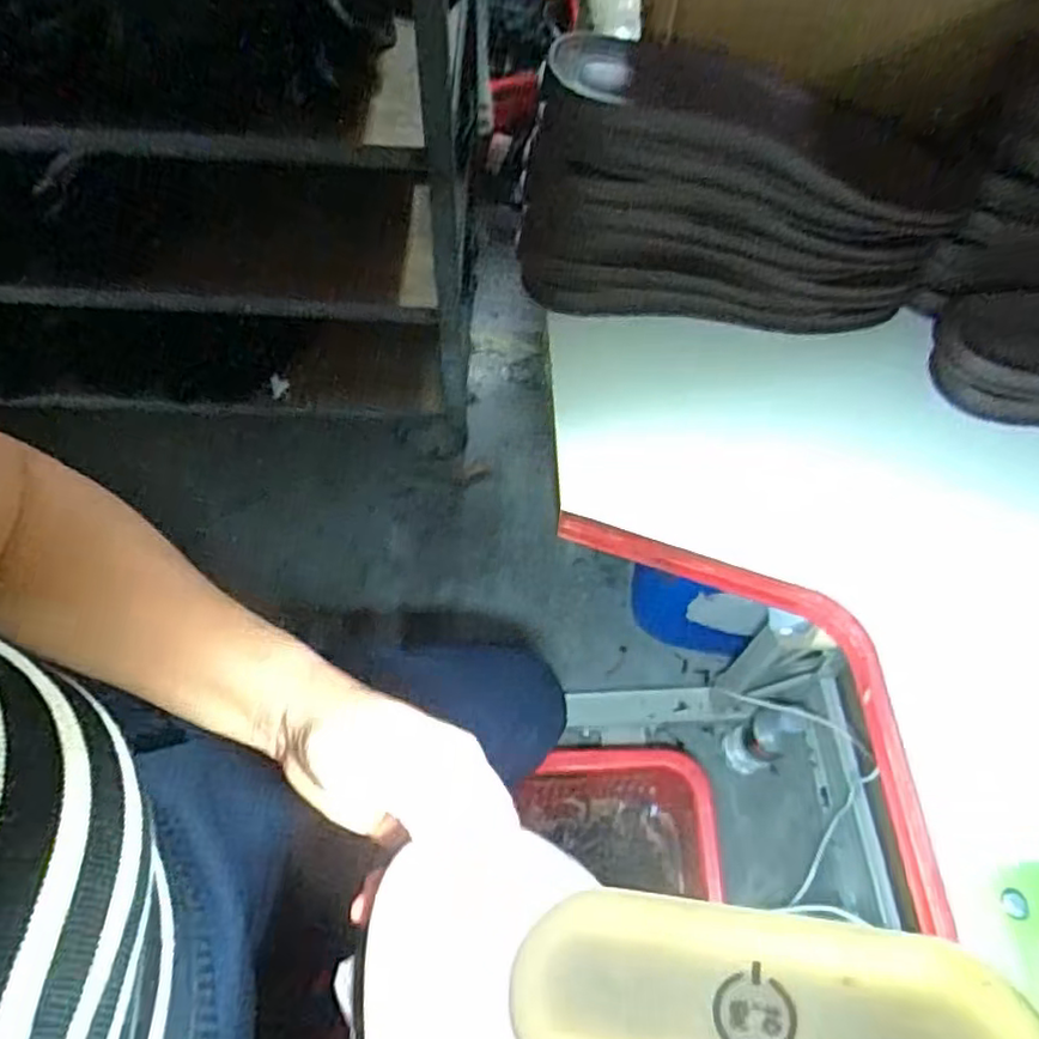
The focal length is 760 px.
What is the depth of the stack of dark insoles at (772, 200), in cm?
51.4
